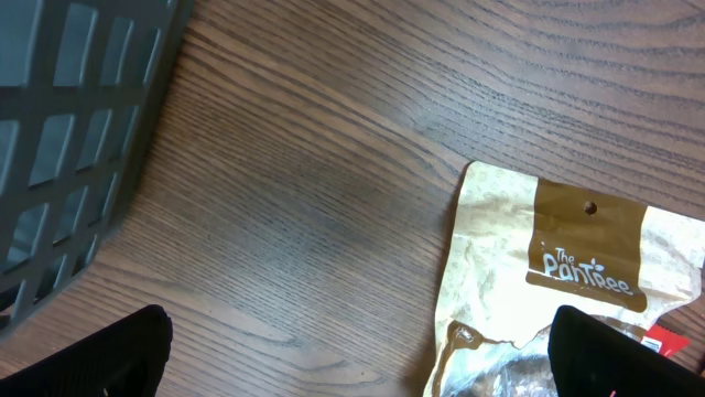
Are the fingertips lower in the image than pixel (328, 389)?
No.

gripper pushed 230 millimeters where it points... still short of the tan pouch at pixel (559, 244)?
No.

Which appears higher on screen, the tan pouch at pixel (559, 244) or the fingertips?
The tan pouch at pixel (559, 244).

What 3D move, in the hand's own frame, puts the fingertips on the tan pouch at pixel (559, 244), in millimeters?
Right 119 millimeters, then down 41 millimeters, then forward 103 millimeters.

